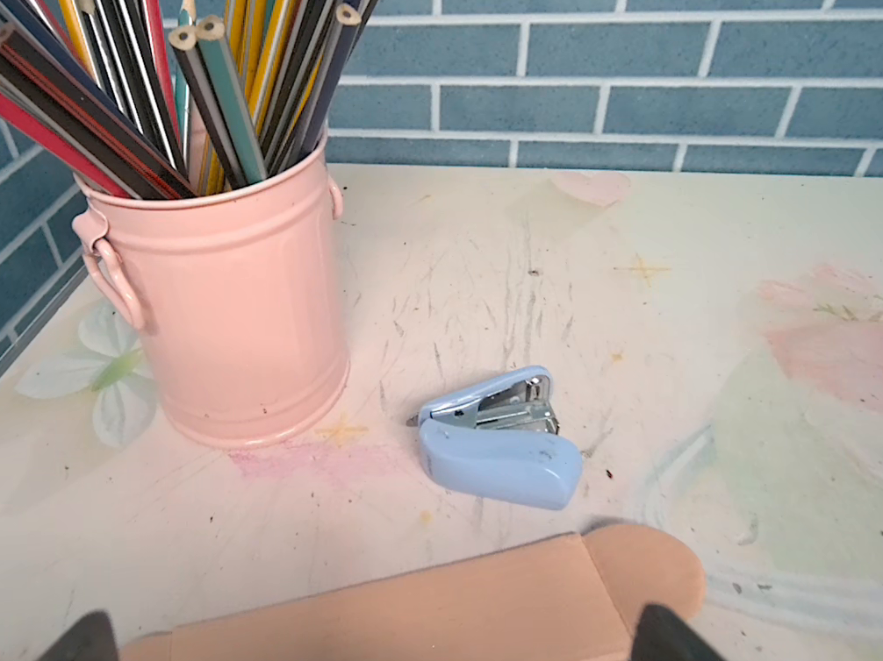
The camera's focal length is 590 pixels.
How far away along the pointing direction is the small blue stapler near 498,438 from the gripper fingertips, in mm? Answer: 116 millimetres ahead.
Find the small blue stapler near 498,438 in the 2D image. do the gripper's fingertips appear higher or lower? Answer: In the 2D image, the gripper's fingertips appear lower than the small blue stapler near 498,438.
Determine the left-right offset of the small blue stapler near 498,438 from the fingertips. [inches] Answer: It comes to 2.0 inches to the right.
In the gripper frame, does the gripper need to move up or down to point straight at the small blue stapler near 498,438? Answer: Go down.
